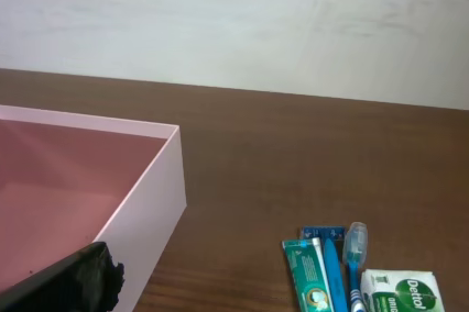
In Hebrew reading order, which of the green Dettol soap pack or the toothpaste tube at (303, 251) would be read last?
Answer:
The toothpaste tube
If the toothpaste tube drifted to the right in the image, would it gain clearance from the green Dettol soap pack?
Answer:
No
